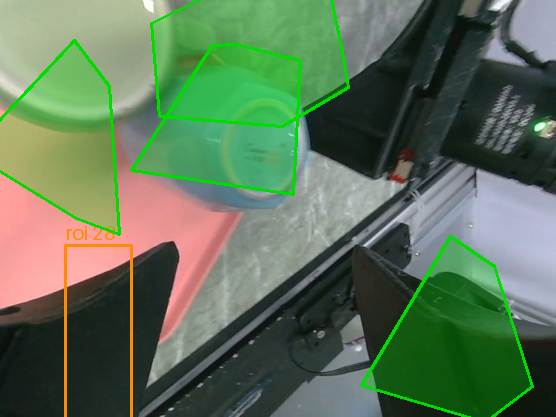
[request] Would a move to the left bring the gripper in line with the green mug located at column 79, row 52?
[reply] yes
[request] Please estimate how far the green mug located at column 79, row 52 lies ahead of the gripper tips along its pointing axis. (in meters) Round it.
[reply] Roughly 0.04 meters ahead of the tips.
